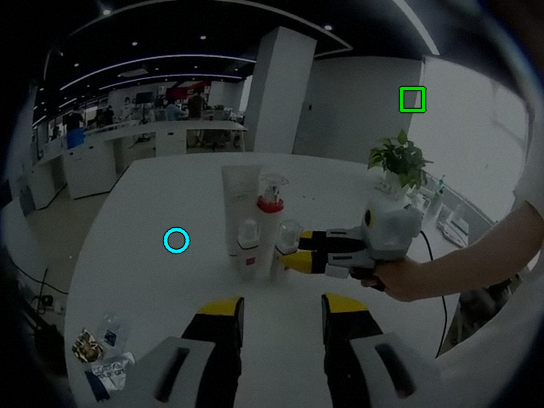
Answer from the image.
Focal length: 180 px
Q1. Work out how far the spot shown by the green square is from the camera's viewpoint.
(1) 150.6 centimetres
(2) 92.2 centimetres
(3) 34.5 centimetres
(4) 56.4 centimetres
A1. (1)

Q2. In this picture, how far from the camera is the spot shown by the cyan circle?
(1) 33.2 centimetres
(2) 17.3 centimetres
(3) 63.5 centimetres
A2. (1)

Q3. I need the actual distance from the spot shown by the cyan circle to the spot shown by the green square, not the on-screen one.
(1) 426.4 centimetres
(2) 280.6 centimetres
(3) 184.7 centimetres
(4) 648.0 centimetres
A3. (2)

